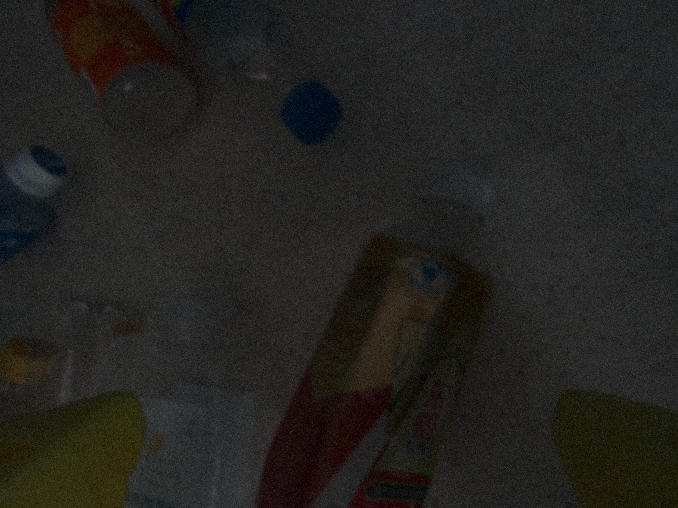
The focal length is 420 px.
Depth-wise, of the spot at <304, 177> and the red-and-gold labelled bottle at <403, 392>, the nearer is the red-and-gold labelled bottle at <403, 392>.
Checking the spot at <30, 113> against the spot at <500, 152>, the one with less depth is the spot at <500, 152>.
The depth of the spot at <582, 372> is 8.2 inches.
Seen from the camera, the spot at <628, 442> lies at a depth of 2.8 inches.
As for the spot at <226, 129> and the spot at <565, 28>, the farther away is the spot at <226, 129>.
